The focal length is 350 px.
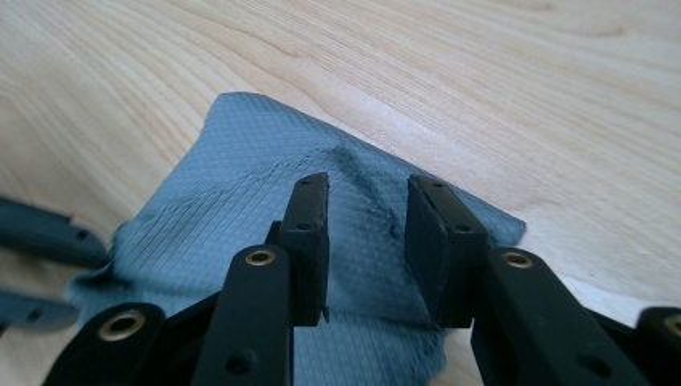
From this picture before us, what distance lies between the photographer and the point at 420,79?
0.533ft

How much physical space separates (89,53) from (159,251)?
0.165 meters

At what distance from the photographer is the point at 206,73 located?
0.187 meters

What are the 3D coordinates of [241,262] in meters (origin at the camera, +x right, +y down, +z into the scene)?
(-0.019, 0.013, 0.067)

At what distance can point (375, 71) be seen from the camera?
0.169 metres

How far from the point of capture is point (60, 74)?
20.5 centimetres

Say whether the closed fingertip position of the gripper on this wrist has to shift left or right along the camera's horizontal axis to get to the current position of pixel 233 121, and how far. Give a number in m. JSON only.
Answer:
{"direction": "left", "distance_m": 0.048}

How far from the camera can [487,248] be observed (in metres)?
0.071

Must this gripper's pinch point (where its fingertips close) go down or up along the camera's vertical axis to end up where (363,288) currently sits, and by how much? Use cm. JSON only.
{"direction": "down", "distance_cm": 2.1}

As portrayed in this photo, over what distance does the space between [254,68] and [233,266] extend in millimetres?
143

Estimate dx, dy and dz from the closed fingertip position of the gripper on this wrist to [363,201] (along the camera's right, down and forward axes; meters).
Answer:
(-0.001, -0.004, 0.003)

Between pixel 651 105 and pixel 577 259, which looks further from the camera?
pixel 651 105

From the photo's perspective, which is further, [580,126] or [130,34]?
[130,34]

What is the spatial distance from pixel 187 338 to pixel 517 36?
18.3cm

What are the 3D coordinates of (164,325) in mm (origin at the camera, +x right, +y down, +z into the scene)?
(-28, 22, 56)

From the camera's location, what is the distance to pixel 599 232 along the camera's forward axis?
120 millimetres

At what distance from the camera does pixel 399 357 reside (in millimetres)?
94

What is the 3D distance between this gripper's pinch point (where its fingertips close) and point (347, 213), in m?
0.006

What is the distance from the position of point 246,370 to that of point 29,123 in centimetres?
22.2

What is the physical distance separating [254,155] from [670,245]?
14.4 cm

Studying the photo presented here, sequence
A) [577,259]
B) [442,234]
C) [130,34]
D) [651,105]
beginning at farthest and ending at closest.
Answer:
[130,34] → [651,105] → [577,259] → [442,234]

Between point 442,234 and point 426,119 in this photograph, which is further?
point 426,119

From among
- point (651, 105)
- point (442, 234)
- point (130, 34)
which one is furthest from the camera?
point (130, 34)

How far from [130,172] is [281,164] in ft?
0.289

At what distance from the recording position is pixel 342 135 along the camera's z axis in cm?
13.0

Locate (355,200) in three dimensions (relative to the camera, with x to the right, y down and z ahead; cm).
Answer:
(0.5, 0.2, 11.5)

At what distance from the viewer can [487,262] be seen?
68 mm
